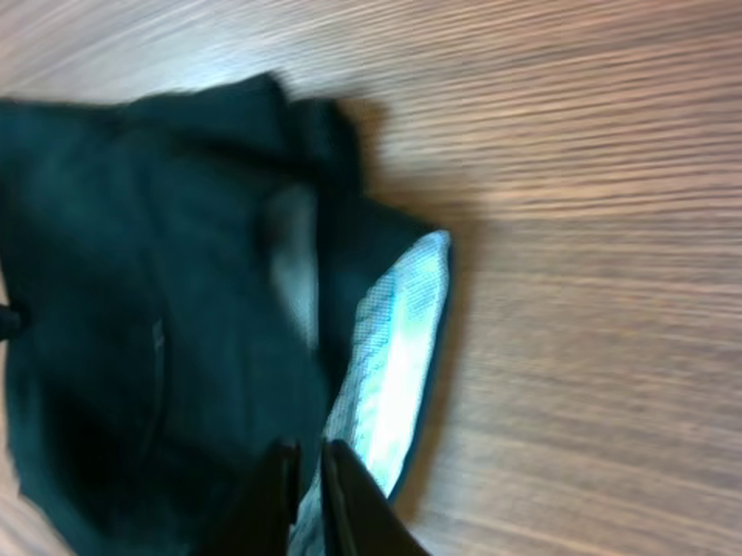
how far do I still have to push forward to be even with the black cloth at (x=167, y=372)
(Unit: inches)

6.0 in ahead.

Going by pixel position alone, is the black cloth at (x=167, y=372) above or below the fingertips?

In the image, the black cloth at (x=167, y=372) is above the fingertips.

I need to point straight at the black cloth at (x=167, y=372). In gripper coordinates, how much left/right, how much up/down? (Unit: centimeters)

It's 7.8 cm to the left and 8.9 cm down.

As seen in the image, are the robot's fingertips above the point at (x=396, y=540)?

Yes.

